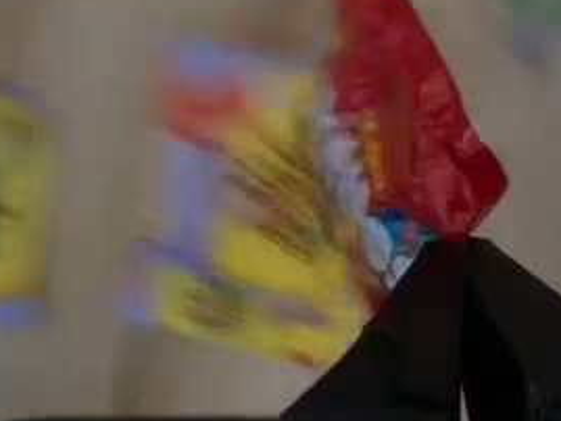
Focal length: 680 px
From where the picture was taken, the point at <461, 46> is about 8.0 inches away.
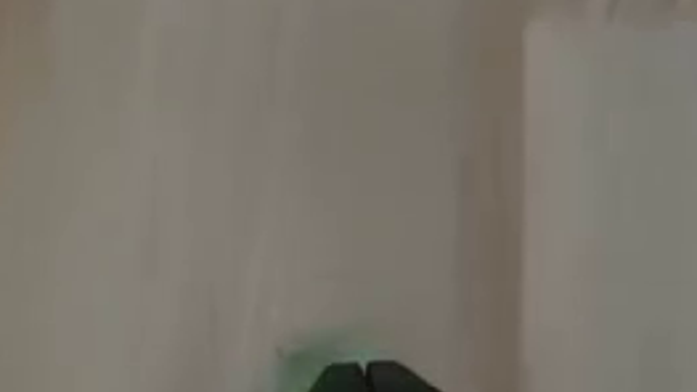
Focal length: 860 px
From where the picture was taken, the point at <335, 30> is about 8.2 inches away.
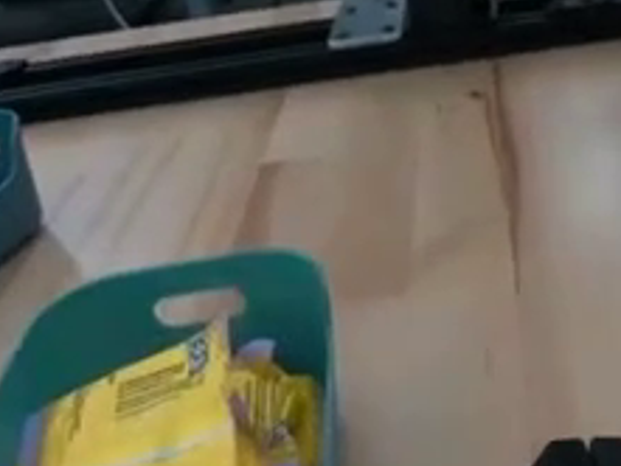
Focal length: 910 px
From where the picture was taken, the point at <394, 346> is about 14.6 inches away.
